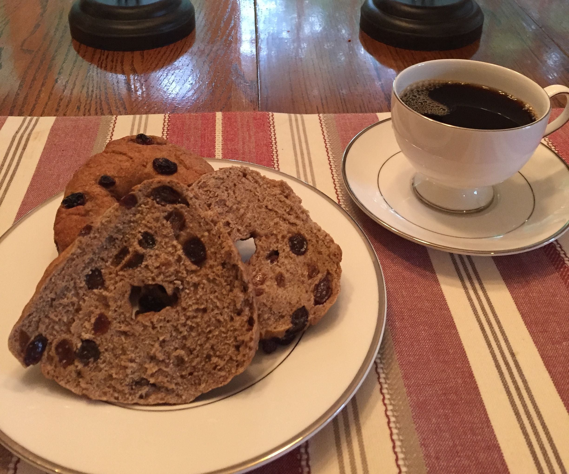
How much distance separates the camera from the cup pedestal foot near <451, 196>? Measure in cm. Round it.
39
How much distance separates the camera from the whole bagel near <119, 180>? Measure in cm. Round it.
34
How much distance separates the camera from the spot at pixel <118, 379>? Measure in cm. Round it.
28
